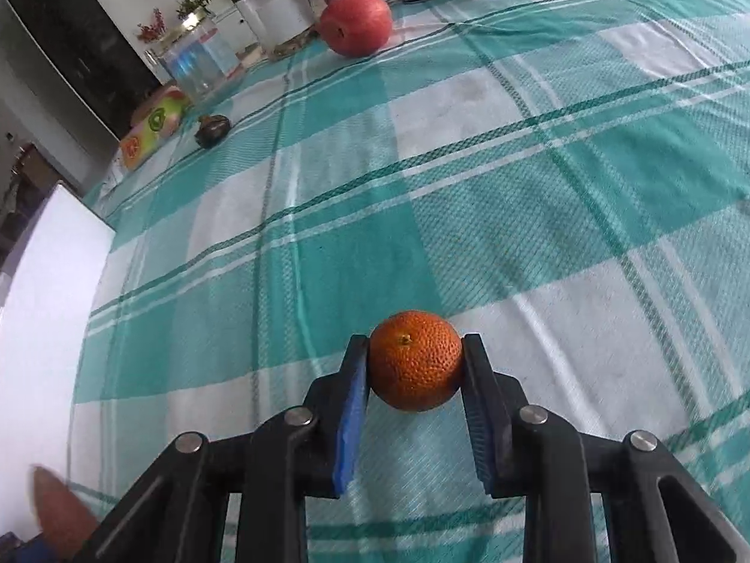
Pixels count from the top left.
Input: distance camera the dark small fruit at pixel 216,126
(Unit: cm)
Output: Relative to the camera, the dark small fruit at pixel 216,126 sits at a depth of 31.5 cm.
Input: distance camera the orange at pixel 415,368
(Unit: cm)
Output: Relative to the camera, the orange at pixel 415,368 sits at a depth of 10.2 cm.
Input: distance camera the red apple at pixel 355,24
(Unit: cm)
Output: Relative to the camera, the red apple at pixel 355,24 sits at a depth of 27.7 cm.
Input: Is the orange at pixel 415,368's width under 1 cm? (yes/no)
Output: no
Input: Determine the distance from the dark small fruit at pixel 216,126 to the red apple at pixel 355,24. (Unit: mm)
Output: The straight-line distance between the dark small fruit at pixel 216,126 and the red apple at pixel 355,24 is 169 mm.
